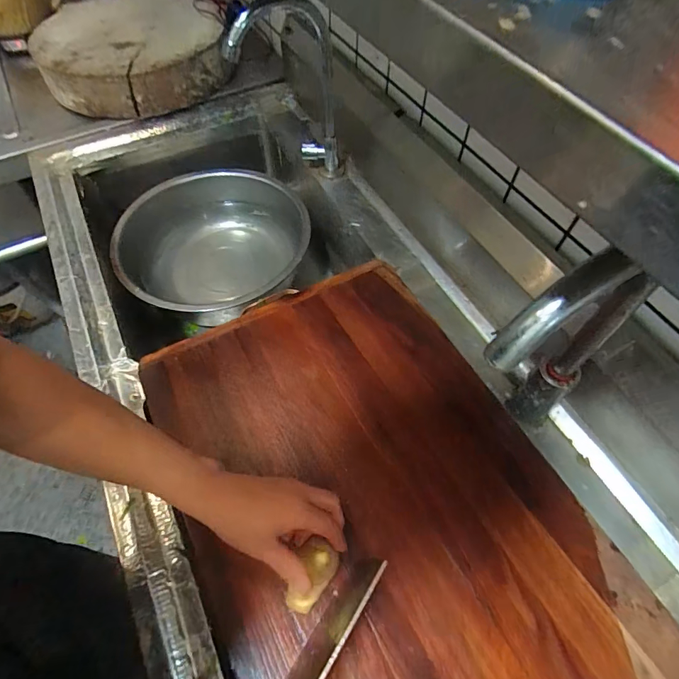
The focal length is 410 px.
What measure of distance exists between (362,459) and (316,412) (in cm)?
8.2

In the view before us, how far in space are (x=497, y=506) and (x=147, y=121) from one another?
0.909 m

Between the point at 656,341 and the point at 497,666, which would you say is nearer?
the point at 497,666

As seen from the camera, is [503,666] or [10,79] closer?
[503,666]

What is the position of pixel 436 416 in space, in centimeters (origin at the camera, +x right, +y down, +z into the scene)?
(12.2, 9.6, 51.1)

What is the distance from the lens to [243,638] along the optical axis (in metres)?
0.401

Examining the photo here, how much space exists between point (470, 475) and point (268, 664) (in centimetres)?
27.8

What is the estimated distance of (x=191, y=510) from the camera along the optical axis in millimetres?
353

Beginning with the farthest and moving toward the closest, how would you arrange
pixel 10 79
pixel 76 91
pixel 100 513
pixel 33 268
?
pixel 33 268
pixel 100 513
pixel 10 79
pixel 76 91

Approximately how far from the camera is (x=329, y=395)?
0.527 meters

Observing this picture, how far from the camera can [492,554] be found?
0.429m

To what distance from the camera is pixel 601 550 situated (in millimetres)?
418

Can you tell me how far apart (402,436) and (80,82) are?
0.849 meters

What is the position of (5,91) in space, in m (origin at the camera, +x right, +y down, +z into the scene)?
(-0.786, -0.584, 0.964)

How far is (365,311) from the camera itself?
58.6cm

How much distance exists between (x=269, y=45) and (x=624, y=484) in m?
1.061

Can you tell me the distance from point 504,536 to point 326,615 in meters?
0.201

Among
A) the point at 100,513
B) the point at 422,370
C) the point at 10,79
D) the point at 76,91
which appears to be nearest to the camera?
the point at 422,370

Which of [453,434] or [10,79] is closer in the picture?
[453,434]

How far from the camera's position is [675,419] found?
0.447m

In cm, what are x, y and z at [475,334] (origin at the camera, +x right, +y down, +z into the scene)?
(20.3, -0.8, 61.3)

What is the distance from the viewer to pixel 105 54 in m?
0.761

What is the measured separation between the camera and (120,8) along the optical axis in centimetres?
85.8
